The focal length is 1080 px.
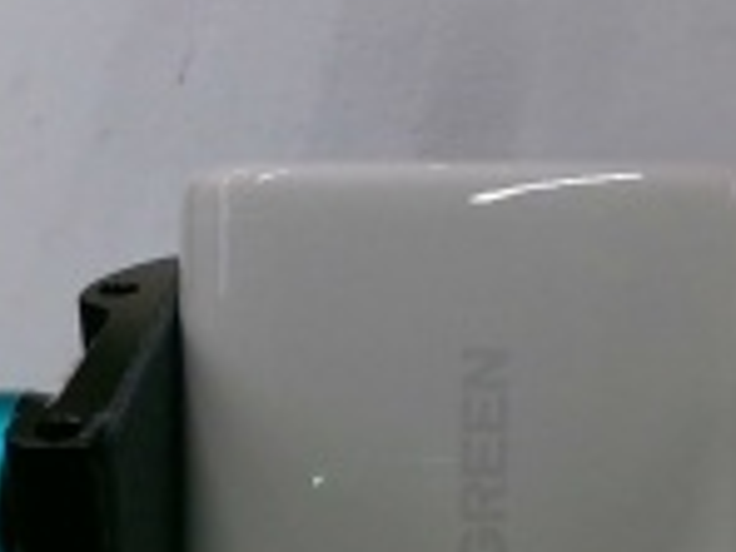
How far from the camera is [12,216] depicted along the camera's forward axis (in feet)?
0.960

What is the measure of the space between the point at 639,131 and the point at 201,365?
210 millimetres

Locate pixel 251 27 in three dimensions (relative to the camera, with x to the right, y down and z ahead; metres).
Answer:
(-0.034, -0.072, 0.317)

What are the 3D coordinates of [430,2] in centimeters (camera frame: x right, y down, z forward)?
(1.8, -7.8, 31.3)

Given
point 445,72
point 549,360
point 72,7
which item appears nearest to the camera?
point 549,360

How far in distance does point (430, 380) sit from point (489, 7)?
0.236 meters

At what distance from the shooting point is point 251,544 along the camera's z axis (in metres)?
0.092

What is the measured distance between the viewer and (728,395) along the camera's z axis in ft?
0.296

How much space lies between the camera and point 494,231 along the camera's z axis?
89 millimetres

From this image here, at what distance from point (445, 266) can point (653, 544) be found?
0.029m

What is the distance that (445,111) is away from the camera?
0.958ft

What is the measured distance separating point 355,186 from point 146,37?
24.8 centimetres

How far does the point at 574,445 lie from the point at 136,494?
0.036 metres

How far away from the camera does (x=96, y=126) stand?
305 millimetres

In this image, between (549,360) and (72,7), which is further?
(72,7)

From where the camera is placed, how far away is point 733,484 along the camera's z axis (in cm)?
9.0

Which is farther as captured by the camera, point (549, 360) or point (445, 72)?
point (445, 72)

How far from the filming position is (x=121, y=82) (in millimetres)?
313

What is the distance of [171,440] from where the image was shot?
0.304 ft

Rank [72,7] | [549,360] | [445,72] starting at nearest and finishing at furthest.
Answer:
[549,360]
[445,72]
[72,7]

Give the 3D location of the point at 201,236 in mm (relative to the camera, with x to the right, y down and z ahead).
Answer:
(-14, -3, 94)
